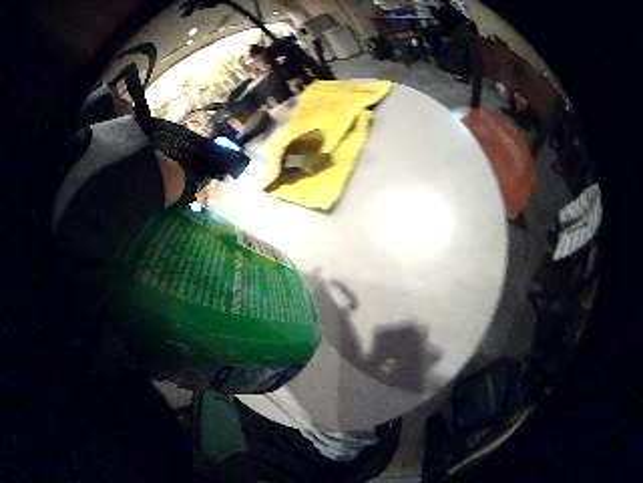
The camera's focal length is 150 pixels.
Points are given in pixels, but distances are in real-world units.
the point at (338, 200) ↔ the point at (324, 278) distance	3 inches
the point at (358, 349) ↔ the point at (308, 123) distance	12 inches
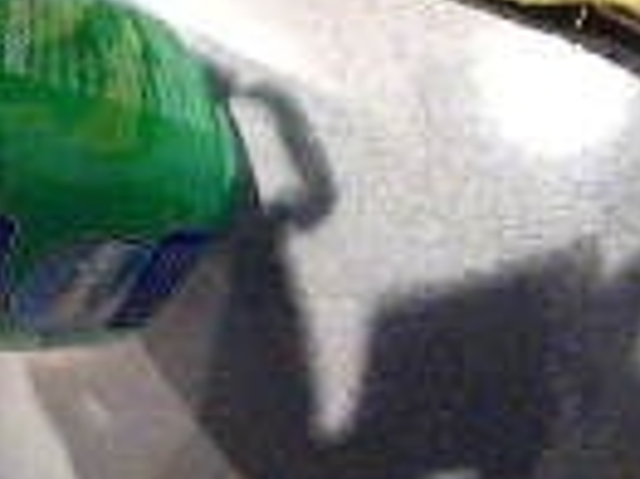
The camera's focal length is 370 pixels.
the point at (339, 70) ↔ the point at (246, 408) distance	3 inches
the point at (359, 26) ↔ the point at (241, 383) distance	3 inches
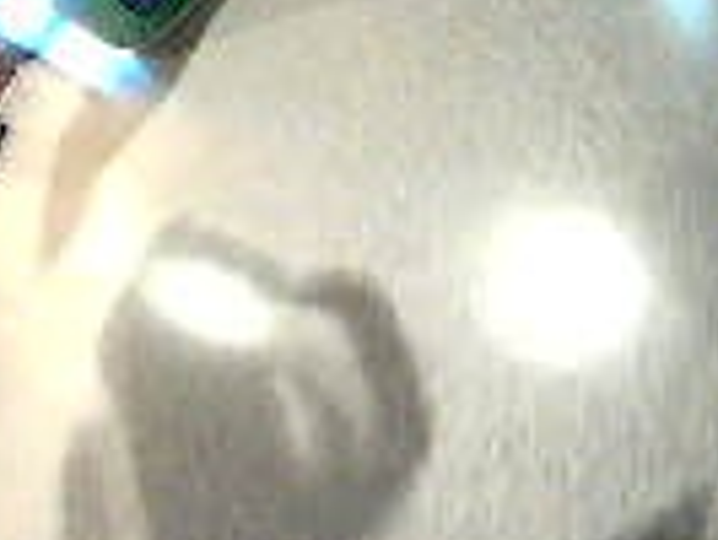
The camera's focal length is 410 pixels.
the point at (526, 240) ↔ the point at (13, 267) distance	7 inches
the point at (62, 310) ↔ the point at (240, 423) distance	3 inches
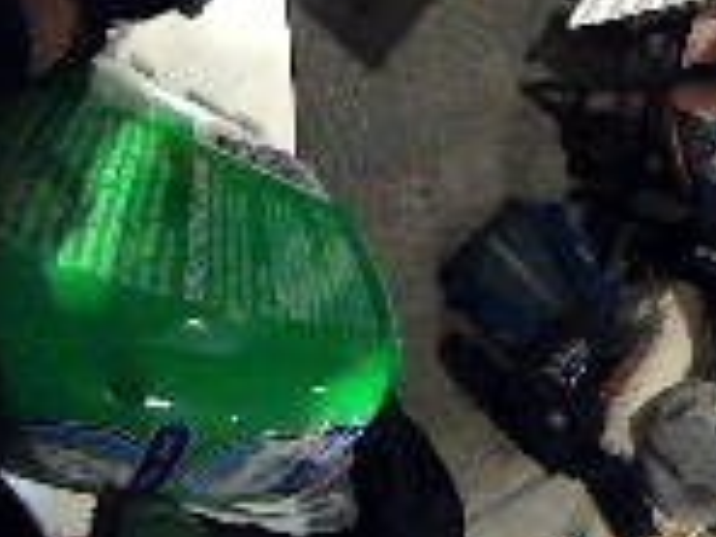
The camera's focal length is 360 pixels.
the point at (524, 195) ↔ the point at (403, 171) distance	20 inches
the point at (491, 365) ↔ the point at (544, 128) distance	34 inches
